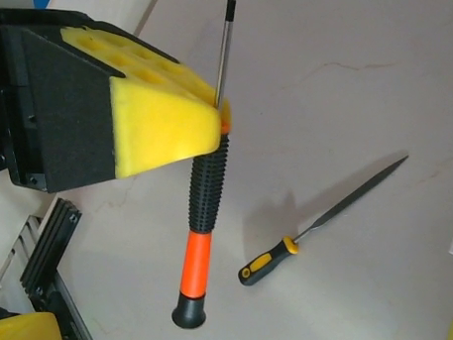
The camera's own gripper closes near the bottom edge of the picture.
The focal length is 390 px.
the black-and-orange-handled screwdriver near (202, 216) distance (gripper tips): 72 millimetres
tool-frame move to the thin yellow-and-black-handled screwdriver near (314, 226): 52 millimetres right; 98 millimetres down; 210 millimetres forward
